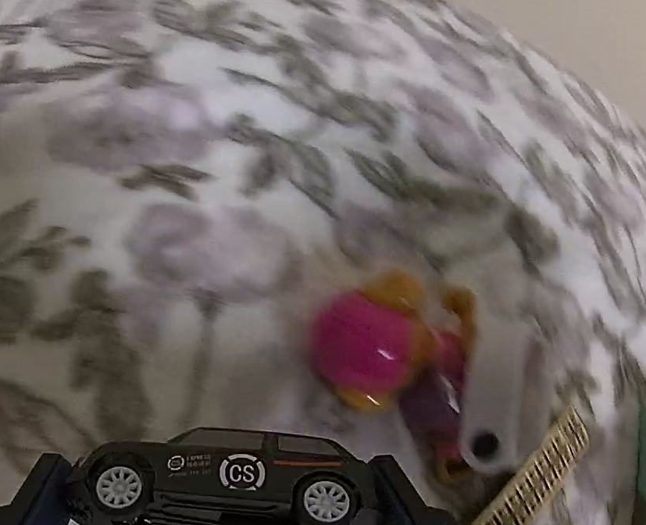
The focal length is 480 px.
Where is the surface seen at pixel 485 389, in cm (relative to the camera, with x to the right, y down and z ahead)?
(5.3, 3.8, 14.4)

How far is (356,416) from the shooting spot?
0.17 m

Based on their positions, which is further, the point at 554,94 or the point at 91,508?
the point at 554,94

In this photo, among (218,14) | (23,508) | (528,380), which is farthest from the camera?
(218,14)

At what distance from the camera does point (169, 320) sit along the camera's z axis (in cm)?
15.9

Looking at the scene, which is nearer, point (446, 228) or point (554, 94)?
point (446, 228)

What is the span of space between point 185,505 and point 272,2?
0.965 feet

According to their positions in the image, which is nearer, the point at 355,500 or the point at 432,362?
the point at 355,500

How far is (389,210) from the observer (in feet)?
0.71

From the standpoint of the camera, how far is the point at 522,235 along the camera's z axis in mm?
238

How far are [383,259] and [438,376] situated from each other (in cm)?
6.3

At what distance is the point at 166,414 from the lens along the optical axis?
144 mm

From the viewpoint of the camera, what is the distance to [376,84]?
26.3 centimetres

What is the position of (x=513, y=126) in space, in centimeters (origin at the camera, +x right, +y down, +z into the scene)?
(12.8, -9.1, 29.1)

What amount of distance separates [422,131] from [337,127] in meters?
0.05

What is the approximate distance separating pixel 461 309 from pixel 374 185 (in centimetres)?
7.6

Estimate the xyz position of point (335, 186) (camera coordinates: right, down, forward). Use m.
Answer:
(0.006, -0.034, 0.212)

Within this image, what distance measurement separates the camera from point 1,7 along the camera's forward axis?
221mm

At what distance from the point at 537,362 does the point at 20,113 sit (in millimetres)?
240

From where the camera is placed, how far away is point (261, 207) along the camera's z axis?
194 mm

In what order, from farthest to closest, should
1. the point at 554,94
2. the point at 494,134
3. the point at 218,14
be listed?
1. the point at 554,94
2. the point at 494,134
3. the point at 218,14

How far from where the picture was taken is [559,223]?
0.26 meters

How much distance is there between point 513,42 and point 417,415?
35.1 centimetres
